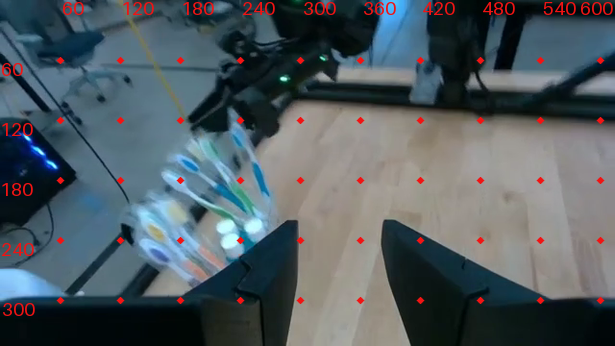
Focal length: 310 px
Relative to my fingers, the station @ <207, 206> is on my left.
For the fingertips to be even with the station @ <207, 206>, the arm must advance 261 millimetres.
